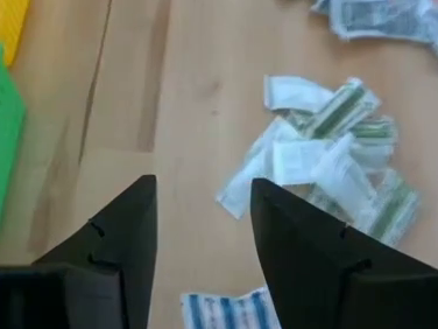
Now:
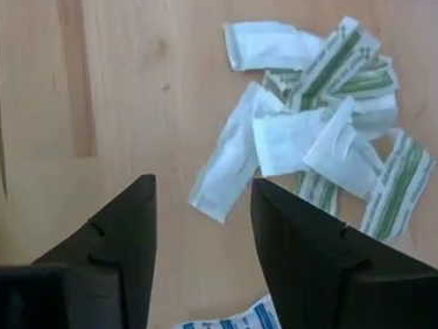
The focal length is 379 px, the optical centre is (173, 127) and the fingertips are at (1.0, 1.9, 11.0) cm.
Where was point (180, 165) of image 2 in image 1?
[213, 169]
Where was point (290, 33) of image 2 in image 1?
[312, 87]
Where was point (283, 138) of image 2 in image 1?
[294, 157]
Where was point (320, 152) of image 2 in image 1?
[322, 171]
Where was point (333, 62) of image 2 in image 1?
[341, 109]
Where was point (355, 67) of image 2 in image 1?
[360, 116]
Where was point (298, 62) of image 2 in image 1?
[315, 107]
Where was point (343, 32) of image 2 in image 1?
[350, 86]
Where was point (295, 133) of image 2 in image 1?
[303, 154]
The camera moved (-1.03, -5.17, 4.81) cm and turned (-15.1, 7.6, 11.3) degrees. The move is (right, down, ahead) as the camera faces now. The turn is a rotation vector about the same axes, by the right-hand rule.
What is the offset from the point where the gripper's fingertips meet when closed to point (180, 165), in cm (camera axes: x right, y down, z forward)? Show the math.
Same point in image 1: (213, 169)
Lens distortion: small
Corrected for the turn = (213, 169) rotated by (15.1, -7.6, -11.3) degrees = (160, 65)
Parallax in y = 65 − 165 = -100 px
Pixels from centre = 65 − 127 = -62 px
Depth = (focal length × move down − pixels from centre × move ahead) ÷ parallax = (379 × (-5.17) − (-62) × 4.81) ÷ (-100) = (-1959.43 − (-298.22)) ÷ (-100) = -1661.21 ÷ (-100) = 16.6 cm
Right of the camera = (x − centre x) × depth ÷ focal length = (180 − 173) × 16.6 ÷ 379 = 0.3 cm
Down from the camera = (y − centre y) × depth ÷ focal length = (165 − 127) × 16.6 ÷ 379 = 1.7 cm
Offset = (right, down, depth) − fingertips = (0.3, 1.7, 16.6) − (1.0, 1.9, 11.0) = (-0.7, -0.2, 5.6) cm
Would closing now pinch that exact spot? no
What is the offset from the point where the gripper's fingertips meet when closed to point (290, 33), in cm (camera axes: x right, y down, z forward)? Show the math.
Same point in image 1: (312, 87)
Lens distortion: small
Corrected for the turn = (312, 87) rotated by (15.1, -7.6, -11.3) degrees = (245, -39)
Parallax in y = -39 − 33 = -72 px
Pixels from centre = -39 − 127 = -166 px
Depth = (focal length × move down − pixels from centre × move ahead) ÷ parallax = (379 × (-5.17) − (-166) × 4.81) ÷ (-72) = (-1959.43 − (-798.46)) ÷ (-72) = -1160.97 ÷ (-72) = 16.1 cm
Right of the camera = (x − centre x) × depth ÷ focal length = (290 − 173) × 16.1 ÷ 379 = 5.0 cm
Down from the camera = (y − centre y) × depth ÷ focal length = (33 − 127) × 16.1 ÷ 379 = -4.0 cm
Offset = (right, down, depth) − fingertips = (5.0, -4.0, 16.1) − (1.0, 1.9, 11.0) = (4.0, -5.9, 5.1) cm
Would closing now pinch that exact spot? no
